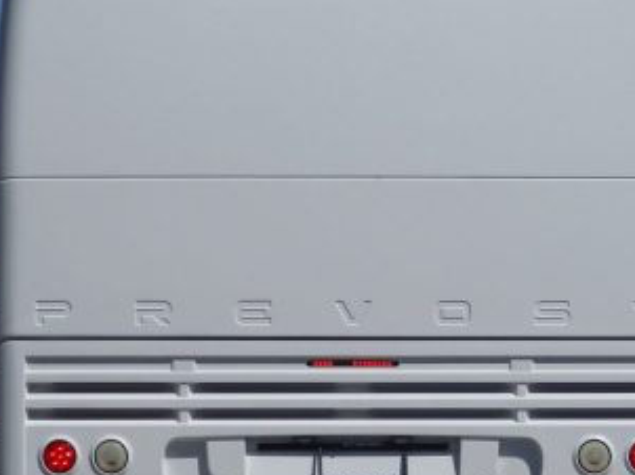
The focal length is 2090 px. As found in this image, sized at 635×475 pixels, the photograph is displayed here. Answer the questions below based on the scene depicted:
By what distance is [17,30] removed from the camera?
8315 mm

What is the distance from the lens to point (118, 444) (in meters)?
8.19

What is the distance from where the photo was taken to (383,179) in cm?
823

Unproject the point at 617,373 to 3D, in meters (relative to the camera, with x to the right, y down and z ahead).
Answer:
(1.18, 0.53, 8.20)

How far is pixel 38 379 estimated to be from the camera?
26.9ft

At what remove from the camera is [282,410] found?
26.9 feet

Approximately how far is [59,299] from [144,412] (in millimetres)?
553

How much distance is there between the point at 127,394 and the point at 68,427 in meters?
0.27

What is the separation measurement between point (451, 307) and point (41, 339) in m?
1.61

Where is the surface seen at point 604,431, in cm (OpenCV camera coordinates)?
(113, 77, 820)

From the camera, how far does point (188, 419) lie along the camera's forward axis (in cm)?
820

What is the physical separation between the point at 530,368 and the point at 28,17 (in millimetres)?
2418

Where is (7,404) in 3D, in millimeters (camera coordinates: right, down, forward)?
(-1215, 655, 8197)

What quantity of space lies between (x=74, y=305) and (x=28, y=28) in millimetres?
1114

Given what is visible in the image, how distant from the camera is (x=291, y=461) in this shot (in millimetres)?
8219

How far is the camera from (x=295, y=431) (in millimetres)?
8176

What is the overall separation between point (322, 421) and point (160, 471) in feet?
2.19

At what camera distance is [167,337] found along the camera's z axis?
8201 millimetres
